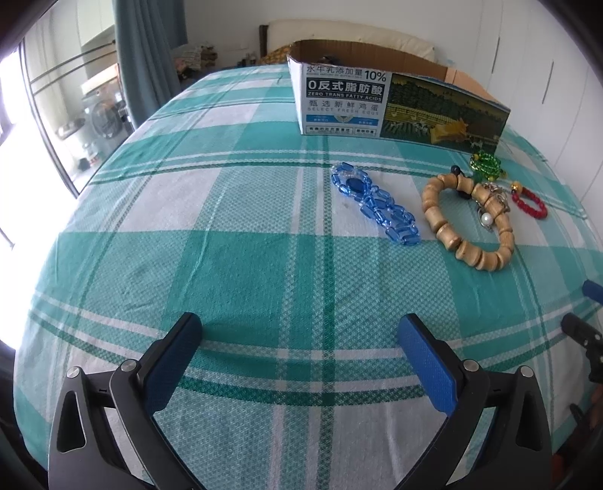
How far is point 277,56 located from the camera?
4.794 feet

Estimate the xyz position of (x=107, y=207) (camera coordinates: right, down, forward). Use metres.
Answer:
(-0.186, -0.041, 0.166)

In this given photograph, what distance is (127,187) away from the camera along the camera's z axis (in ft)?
0.596

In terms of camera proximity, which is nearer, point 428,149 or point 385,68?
point 428,149

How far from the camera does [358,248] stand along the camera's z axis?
0.452 feet

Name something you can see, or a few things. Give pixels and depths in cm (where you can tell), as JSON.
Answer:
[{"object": "open cardboard box", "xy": [396, 102], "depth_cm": 18.5}, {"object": "wooden bead bracelet", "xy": [467, 222]}, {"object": "blue crystal bracelet", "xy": [371, 204]}, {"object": "red bead bracelet", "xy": [530, 204]}]

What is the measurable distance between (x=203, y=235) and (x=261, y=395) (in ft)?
0.340

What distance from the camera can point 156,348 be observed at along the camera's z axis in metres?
0.073

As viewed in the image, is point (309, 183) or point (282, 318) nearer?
point (282, 318)

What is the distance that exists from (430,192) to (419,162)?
0.225 ft

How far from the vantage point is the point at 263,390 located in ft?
0.300

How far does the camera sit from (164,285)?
0.122 metres

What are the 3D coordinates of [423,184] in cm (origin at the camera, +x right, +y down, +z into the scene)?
(10.9, -5.8, 17.9)

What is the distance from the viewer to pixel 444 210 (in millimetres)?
159

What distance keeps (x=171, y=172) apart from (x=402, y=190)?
20.8cm

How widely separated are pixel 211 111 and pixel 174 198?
200 mm

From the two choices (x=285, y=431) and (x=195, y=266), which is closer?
(x=285, y=431)

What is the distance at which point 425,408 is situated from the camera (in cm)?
8.2
